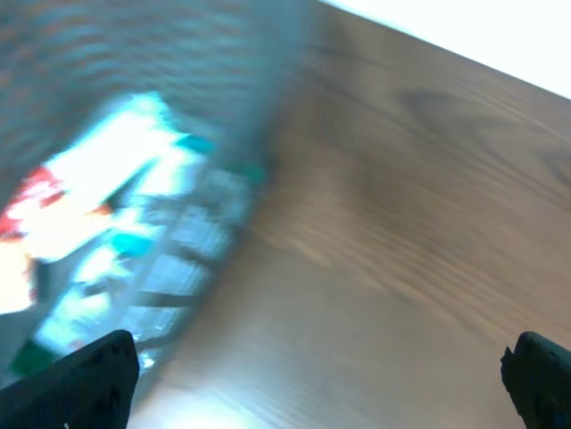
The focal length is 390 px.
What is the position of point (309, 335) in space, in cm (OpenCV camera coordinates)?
(2.8, 13.6, 44.1)

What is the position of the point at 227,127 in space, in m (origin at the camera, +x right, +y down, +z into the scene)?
(-0.067, -0.103, 0.471)

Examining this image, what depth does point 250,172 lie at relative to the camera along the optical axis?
0.48 meters

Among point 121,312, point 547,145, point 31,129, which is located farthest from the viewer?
point 547,145

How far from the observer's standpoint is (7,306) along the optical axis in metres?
0.41

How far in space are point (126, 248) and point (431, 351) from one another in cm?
35.2

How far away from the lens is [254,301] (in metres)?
0.45

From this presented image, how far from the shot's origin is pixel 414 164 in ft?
1.60

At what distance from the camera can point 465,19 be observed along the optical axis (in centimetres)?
45.8

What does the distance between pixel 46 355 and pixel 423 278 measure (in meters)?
0.41

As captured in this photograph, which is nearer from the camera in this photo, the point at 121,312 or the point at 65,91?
the point at 121,312

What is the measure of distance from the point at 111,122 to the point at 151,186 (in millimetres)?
96

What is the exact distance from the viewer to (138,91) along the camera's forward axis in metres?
0.48

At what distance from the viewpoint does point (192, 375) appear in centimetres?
43.7

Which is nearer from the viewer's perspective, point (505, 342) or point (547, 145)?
point (505, 342)

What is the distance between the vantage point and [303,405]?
0.42 m

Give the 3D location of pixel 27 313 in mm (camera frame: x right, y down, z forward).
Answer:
(-268, 103, 432)

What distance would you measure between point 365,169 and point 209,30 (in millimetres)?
270

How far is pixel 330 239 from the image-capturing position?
46.9cm

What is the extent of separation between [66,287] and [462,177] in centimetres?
47.3

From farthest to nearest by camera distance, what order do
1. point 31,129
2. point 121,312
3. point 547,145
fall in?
1. point 547,145
2. point 31,129
3. point 121,312

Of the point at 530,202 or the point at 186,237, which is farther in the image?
the point at 530,202

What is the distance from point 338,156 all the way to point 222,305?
0.23 meters
